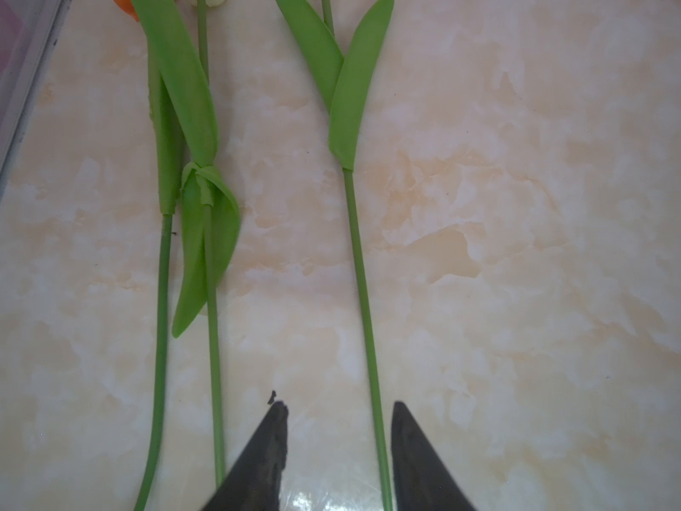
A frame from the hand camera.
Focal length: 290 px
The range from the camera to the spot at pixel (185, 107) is 144 millimeters.
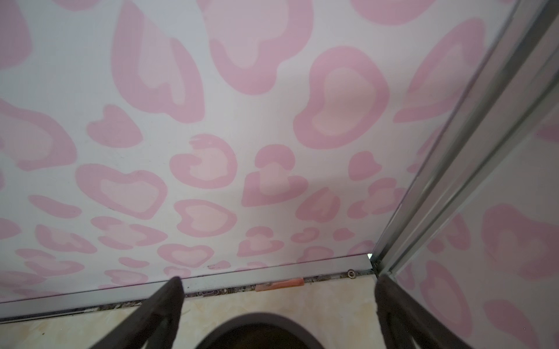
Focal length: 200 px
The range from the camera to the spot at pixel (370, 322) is 254 millimeters.
